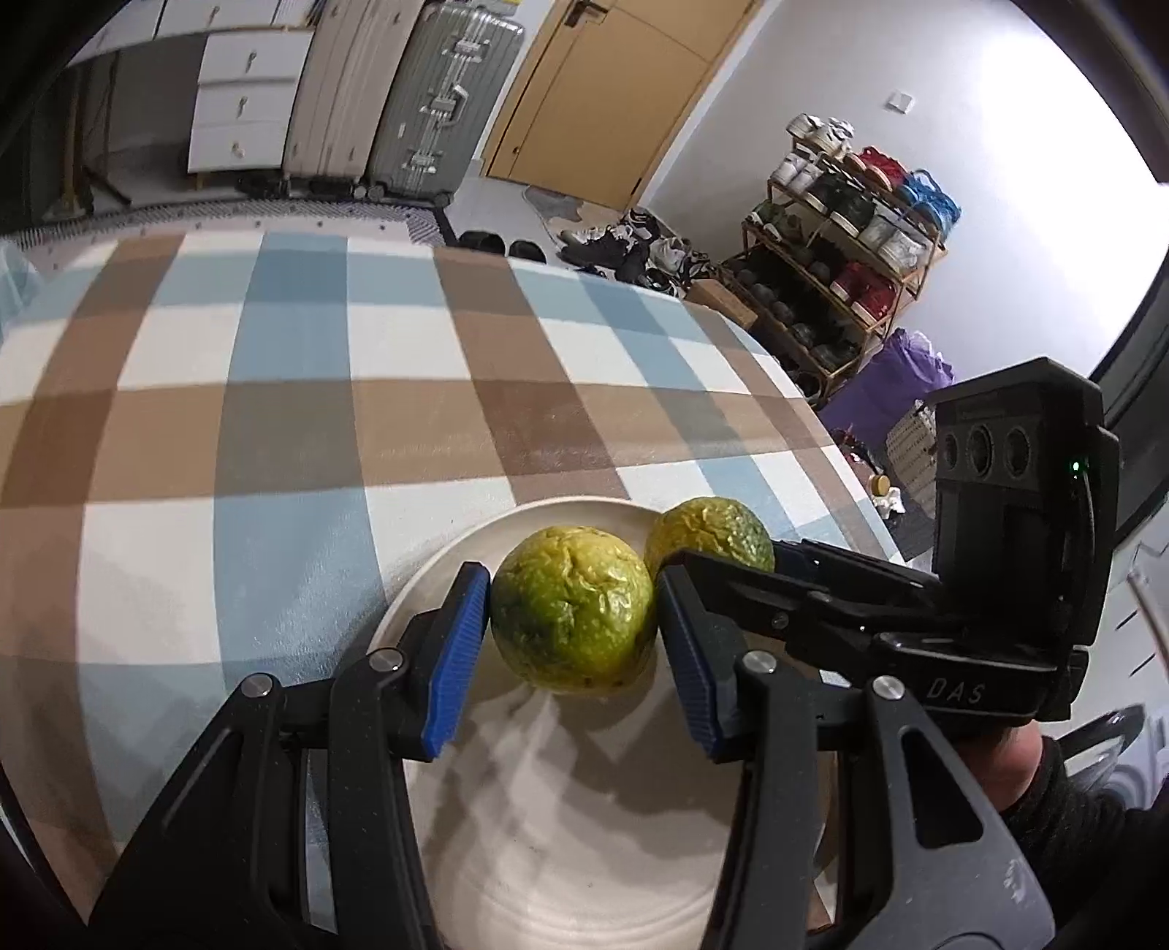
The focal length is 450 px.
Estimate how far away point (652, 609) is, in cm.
10.9
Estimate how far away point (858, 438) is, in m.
1.363
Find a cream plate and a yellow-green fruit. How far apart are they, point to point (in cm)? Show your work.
Cream plate: at (570, 823), depth ≈ 12.6 cm
Yellow-green fruit: at (574, 625), depth ≈ 9.8 cm
Difference in the image plane ≈ 9.7 cm
Depth difference = 12.6 - 9.8 = 2.8 cm
Total distance = √(difference in the image plane² + depth difference²) = √(9.7² + 2.8²) = 10.1 cm
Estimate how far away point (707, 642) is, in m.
0.080
